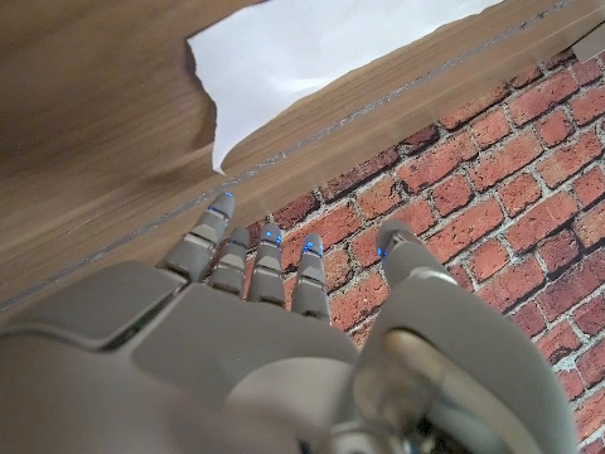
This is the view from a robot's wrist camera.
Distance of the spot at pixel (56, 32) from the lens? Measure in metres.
Around 0.084 metres.
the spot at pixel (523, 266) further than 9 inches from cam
Yes.
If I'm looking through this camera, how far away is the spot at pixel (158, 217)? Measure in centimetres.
The camera is 25.0 centimetres from the spot at pixel (158, 217).
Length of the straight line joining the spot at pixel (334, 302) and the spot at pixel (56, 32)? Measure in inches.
I'd say 19.1 inches.
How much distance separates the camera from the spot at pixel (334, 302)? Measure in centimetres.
Estimated at 51.5 centimetres.
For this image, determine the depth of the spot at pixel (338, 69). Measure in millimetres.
About 185 millimetres from the camera.
